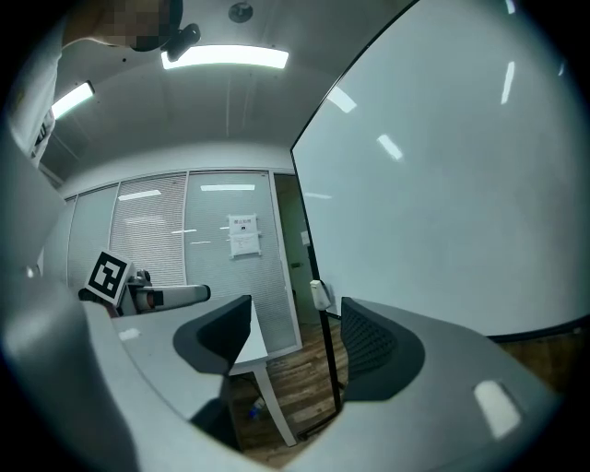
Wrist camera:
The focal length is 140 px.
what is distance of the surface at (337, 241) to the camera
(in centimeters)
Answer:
Depth: 49.3 centimeters.
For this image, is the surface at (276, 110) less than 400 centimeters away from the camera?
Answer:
yes
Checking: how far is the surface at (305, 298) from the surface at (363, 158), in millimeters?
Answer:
The distance is about 1717 millimeters.
